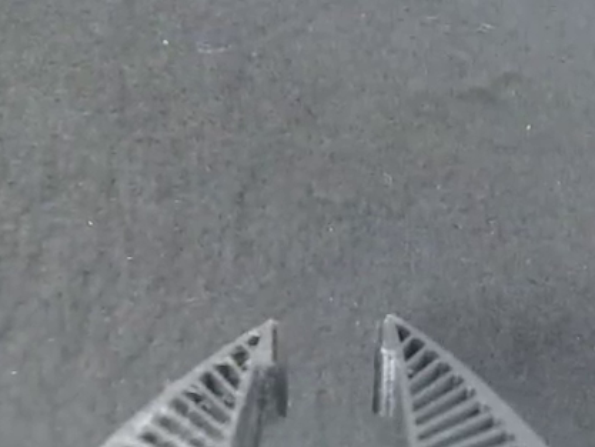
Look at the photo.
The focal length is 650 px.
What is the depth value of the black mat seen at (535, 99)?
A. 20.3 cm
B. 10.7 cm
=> A.
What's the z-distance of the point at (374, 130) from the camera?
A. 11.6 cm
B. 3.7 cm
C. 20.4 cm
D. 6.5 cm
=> C.
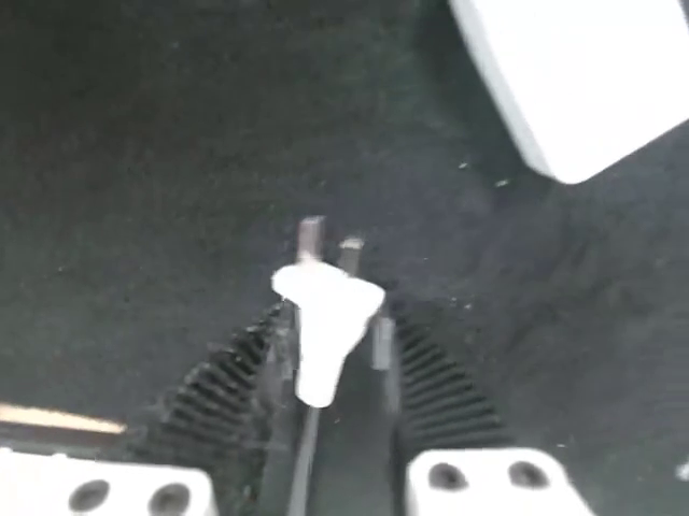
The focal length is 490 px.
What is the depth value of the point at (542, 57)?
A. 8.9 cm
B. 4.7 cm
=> A.
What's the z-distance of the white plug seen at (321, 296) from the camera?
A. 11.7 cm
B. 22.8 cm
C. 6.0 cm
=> A.
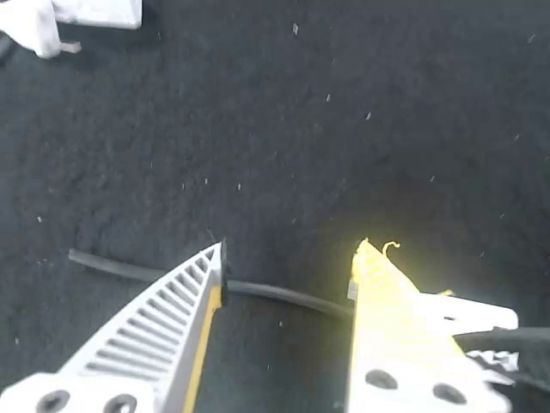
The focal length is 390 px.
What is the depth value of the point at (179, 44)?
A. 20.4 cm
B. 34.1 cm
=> A.
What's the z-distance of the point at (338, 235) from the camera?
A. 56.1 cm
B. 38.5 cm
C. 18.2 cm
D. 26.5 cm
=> C.
